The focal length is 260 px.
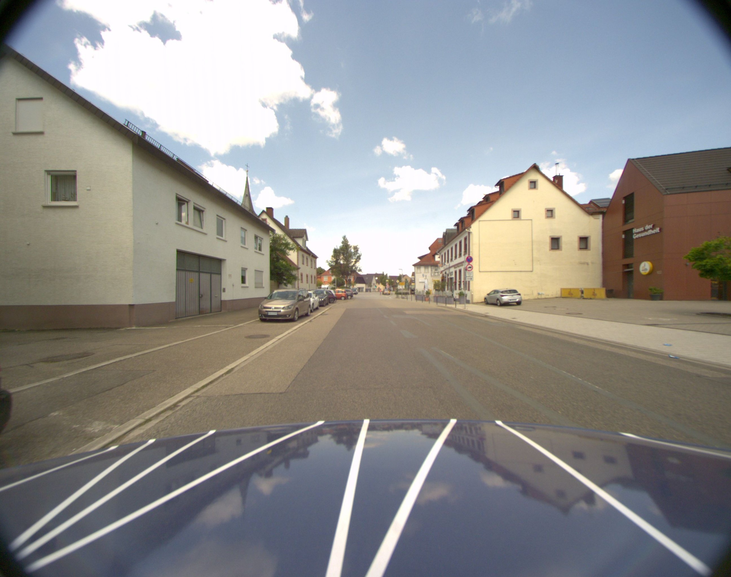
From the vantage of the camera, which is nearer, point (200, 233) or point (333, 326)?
point (333, 326)

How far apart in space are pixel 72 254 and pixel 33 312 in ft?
8.53

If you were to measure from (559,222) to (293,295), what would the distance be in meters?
26.7

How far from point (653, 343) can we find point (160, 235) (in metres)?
18.9

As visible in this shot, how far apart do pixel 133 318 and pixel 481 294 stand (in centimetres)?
2612

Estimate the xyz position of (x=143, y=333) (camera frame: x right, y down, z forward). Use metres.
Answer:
(-8.20, 1.56, 9.44)

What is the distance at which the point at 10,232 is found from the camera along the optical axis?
9.63 meters

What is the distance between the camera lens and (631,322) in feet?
41.1

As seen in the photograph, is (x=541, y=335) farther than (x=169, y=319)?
No

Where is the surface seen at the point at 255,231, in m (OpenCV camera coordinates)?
(-9.06, -4.84, 20.88)

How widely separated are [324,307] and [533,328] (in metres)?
16.2

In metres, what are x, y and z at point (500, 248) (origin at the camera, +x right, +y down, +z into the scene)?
(13.42, -4.34, 25.80)

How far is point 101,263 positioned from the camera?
9621mm

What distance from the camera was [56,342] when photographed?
25.4ft

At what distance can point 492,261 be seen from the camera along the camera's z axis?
1019 inches

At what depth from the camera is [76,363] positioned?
566 cm

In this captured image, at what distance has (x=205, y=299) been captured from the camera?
1472 cm

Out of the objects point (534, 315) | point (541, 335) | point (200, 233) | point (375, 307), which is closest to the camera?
point (541, 335)

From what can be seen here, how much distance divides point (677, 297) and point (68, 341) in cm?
3265

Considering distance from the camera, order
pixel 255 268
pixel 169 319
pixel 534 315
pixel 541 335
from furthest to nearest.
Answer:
pixel 255 268 → pixel 534 315 → pixel 169 319 → pixel 541 335

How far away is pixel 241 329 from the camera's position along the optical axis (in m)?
10.7

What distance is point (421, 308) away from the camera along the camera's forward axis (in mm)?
25316

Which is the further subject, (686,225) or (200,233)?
(686,225)
